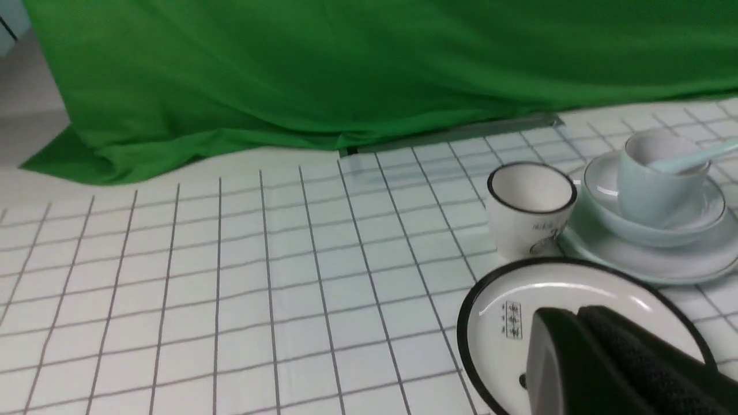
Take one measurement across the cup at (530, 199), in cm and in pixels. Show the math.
True size: about 8.8 cm
Edge pixels: (525, 162), (539, 254)
Apparent size = sqrt((539 - 525)^2 + (254 - 162)^2) = 93 px
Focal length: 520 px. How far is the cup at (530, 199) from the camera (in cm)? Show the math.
Distance from the camera = focal length * true size / apparent size = 520 * 8.8 / 93 = 49.2 cm
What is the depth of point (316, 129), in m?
0.662
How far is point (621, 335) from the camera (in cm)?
10.0
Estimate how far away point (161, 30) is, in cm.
57.7
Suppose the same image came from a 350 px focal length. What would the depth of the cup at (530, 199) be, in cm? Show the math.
Distance from the camera = focal length * true size / apparent size = 350 * 8.8 / 93 = 33.1 cm
